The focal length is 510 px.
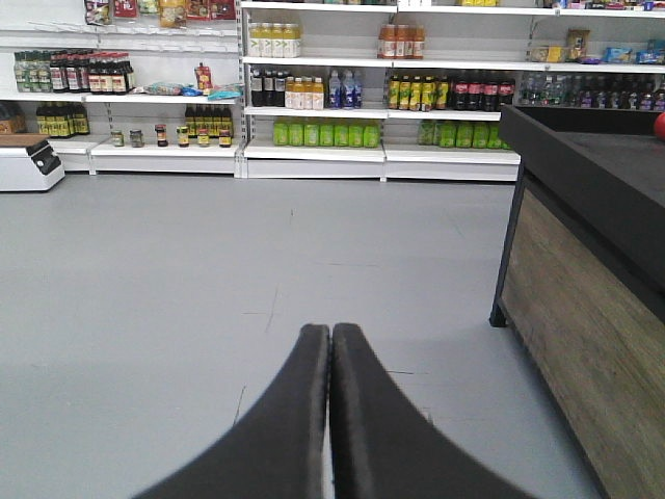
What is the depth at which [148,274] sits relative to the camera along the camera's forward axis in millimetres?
2095

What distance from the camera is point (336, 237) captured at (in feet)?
8.168

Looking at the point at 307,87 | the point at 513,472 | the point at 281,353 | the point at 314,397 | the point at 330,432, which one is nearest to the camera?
the point at 314,397

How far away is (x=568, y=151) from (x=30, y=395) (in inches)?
60.07

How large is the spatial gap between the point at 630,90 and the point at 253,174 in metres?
2.418

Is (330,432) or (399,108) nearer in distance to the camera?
(330,432)

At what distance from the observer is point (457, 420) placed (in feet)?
4.571

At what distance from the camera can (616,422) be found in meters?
1.033

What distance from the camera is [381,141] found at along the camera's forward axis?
141.43 inches

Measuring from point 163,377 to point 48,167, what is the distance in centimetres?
207.9

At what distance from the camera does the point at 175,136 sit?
11.557ft

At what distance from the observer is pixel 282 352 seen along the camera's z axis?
1.642 m

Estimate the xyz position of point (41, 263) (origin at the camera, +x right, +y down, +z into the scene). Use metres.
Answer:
(-1.196, 0.128, 2.166)

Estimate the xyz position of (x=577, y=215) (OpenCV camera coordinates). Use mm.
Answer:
(593, -41, 1226)

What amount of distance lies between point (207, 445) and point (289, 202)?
1.775m

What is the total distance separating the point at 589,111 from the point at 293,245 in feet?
4.353

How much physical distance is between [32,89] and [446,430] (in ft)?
10.603

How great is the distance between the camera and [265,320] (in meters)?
1.812

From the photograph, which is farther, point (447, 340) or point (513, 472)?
point (447, 340)

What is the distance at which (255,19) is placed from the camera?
10.816ft

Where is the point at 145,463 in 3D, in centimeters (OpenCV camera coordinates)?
(-43.6, 55.4, 124.6)

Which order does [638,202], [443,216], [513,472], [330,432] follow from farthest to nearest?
1. [443,216]
2. [513,472]
3. [638,202]
4. [330,432]

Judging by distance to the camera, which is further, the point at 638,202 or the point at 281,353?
the point at 281,353
